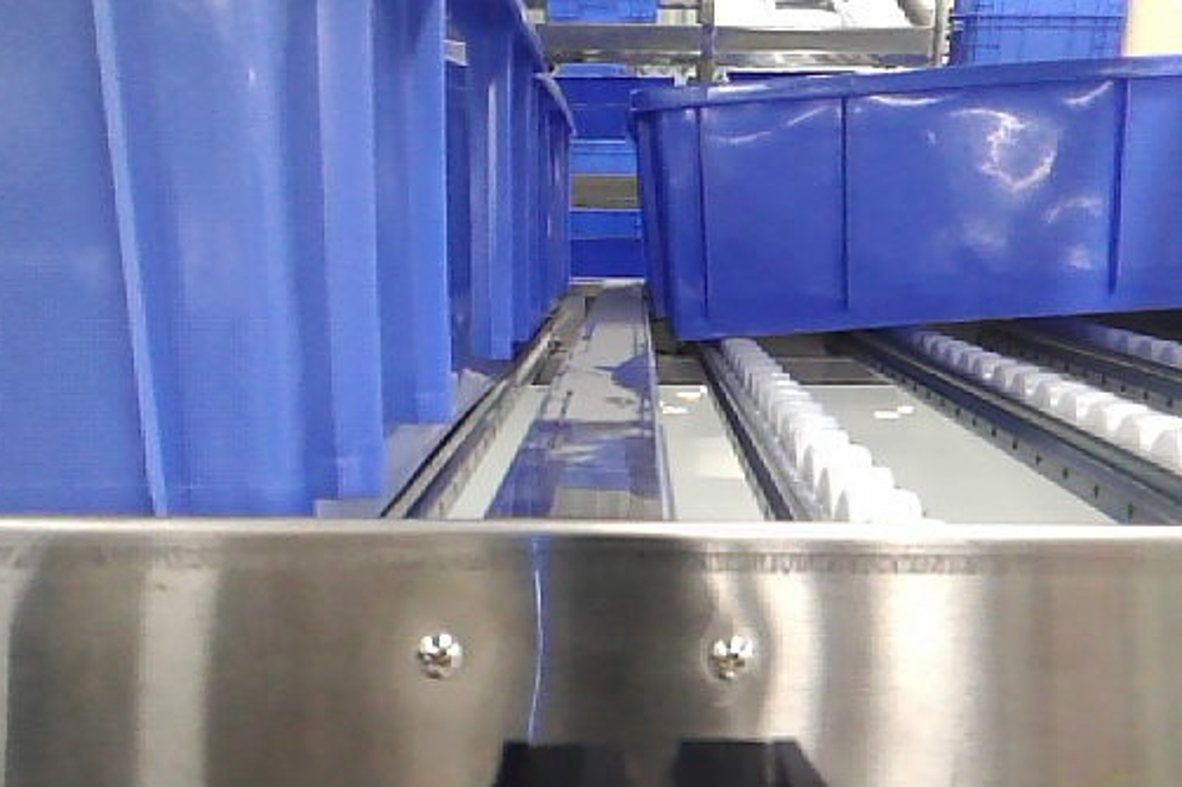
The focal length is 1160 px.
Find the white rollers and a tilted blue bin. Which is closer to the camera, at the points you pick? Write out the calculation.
White rollers: pixel (830, 447), depth ~ 44.1 cm
Tilted blue bin: pixel (976, 179), depth ~ 81.1 cm
Compare the depths: 44.1 < 81.1
Closer: white rollers
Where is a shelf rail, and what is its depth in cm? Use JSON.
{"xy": [645, 661], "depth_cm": 23.0}
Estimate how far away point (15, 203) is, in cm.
22.2
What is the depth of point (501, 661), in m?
0.229
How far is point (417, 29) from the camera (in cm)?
32.9
